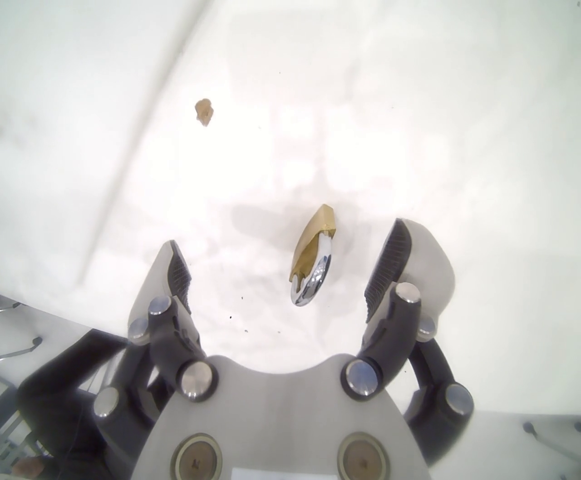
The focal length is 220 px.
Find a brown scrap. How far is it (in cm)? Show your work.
Location: (204, 111)
Edge pixels: (202, 99), (207, 125)
Apparent span = √((207 − 202)² + (125 − 99)²) = 26 px
True span ≈ 1.5 cm
Depth = focal length × true span ÷ apparent span = 220 × 1.5 ÷ 26 = 12.7 cm
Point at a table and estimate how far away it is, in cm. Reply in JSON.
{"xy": [409, 113], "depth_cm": 11.5}
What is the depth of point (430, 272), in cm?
7.4
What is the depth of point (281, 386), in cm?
5.5
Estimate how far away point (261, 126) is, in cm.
12.8
